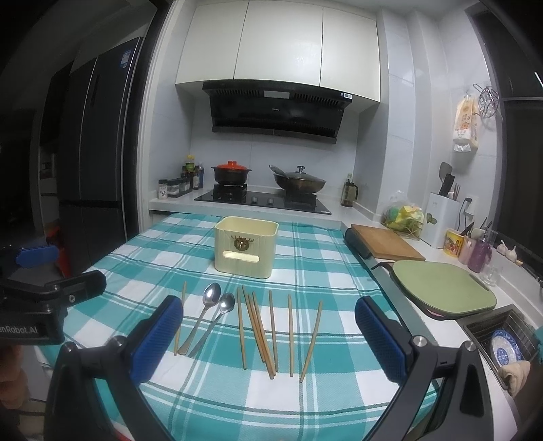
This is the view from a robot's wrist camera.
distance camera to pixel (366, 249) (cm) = 64
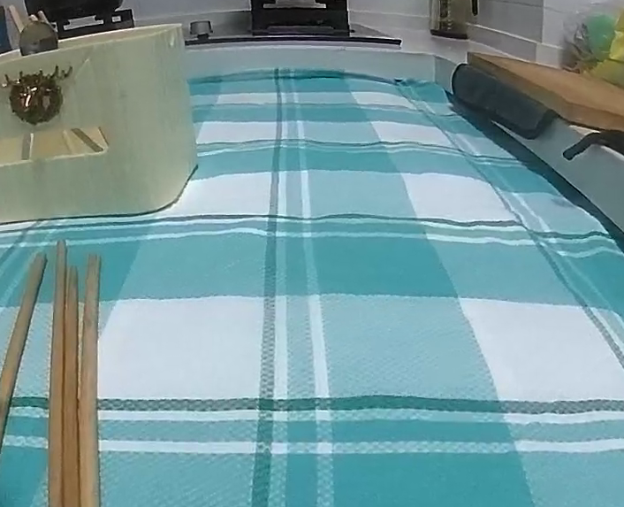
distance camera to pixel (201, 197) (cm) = 38
